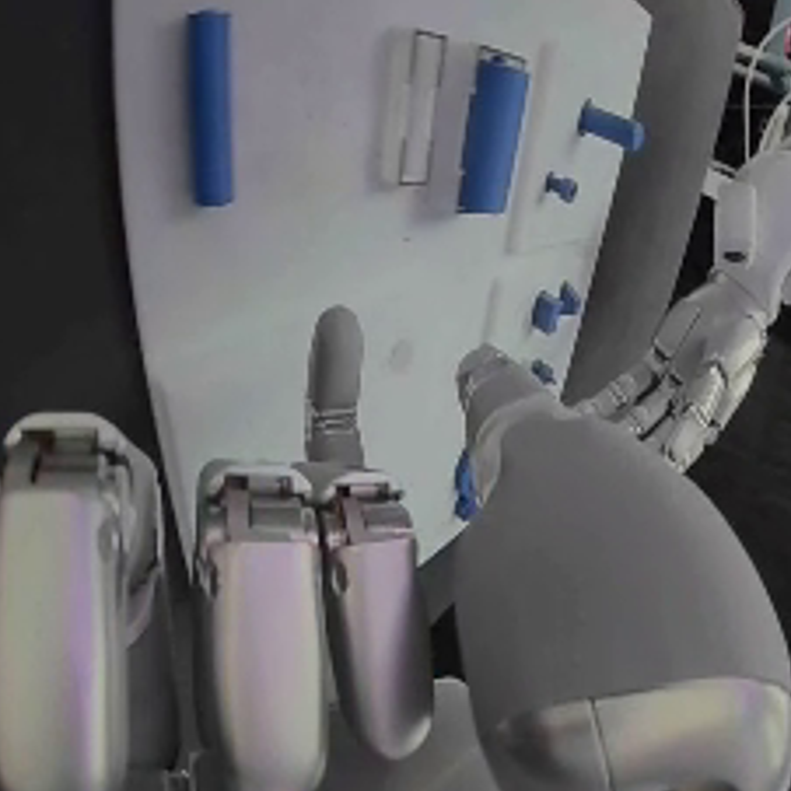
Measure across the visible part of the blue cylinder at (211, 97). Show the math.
Actual span: about 5.1 cm
Edges: (211, 12), (211, 204)
Apparent span = 204 - 12 = 192 px
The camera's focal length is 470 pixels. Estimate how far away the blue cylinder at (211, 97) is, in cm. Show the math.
Depth = focal length * actual span / apparent span = 470 * 5.1 / 192 = 12.5 cm
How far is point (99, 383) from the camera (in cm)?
14.7
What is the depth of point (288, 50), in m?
0.150
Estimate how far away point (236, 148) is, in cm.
15.2
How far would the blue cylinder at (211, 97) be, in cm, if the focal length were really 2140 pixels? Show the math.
Depth = focal length * actual span / apparent span = 2140 * 5.1 / 192 = 56.8 cm
